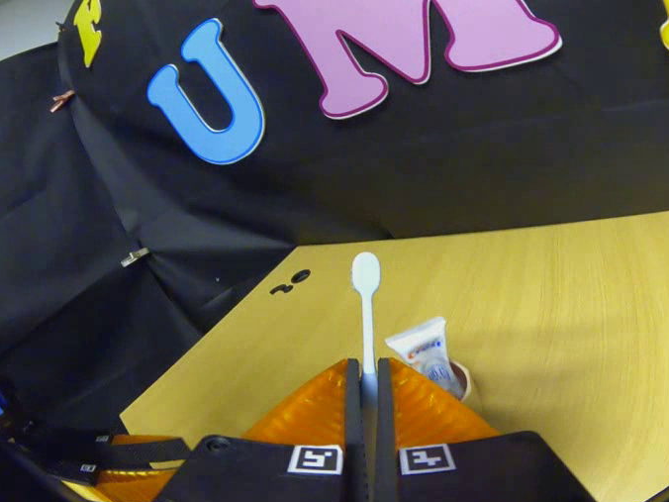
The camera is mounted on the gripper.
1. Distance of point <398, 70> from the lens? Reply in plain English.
337 mm.
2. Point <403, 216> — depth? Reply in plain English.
580 mm from the camera.
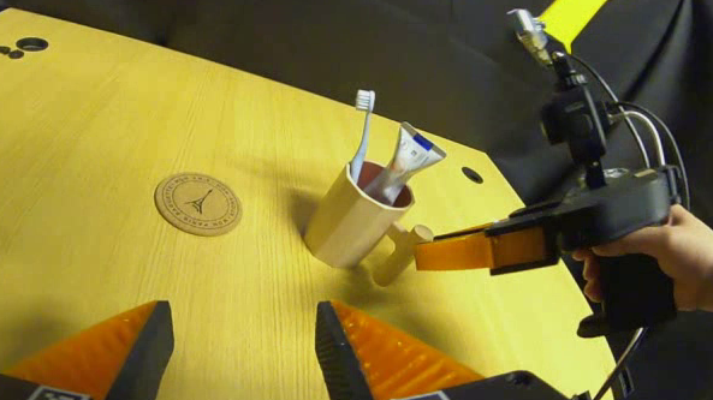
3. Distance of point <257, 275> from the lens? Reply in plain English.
331 mm.
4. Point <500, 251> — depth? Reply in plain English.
266 mm from the camera.
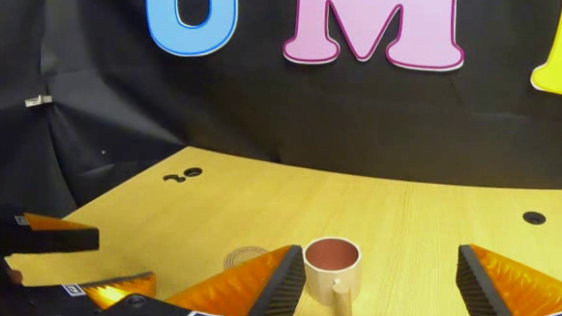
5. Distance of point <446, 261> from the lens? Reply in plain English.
421 mm.
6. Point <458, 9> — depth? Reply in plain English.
401 mm from the camera.
